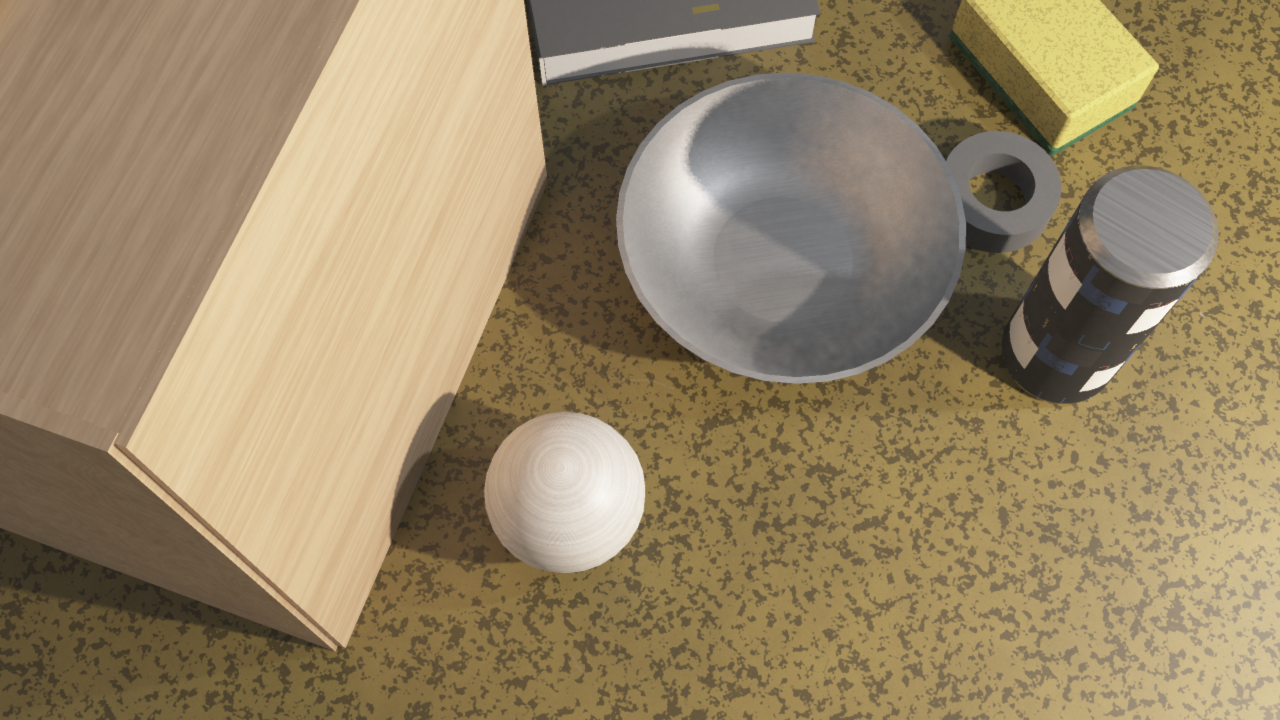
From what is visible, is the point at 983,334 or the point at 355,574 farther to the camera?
the point at 983,334

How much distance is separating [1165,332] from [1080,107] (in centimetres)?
11.4

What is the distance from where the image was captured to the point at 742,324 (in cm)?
65.2

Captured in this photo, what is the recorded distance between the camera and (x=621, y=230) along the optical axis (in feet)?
2.062

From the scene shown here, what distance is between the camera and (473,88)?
52.5 cm

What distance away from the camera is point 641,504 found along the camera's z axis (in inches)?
22.89

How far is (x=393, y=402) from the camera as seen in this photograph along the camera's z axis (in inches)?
21.81

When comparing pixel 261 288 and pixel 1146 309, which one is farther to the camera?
pixel 1146 309

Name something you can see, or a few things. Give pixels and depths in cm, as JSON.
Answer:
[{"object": "ball", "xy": [564, 492], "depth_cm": 55.6}, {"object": "can", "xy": [1108, 282], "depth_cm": 52.9}]

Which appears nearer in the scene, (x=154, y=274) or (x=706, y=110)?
(x=154, y=274)

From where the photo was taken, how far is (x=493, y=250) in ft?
2.061

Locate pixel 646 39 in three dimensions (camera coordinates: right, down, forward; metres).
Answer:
(0.003, -0.160, 0.689)

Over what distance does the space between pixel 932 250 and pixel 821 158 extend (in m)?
0.076

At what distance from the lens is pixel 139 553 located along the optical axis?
0.522m

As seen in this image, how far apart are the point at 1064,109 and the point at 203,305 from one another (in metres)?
0.447

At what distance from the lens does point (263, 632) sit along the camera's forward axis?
0.603m

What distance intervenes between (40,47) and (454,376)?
0.272m

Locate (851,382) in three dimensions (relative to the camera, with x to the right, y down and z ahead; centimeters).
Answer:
(9.9, 1.1, 64.6)
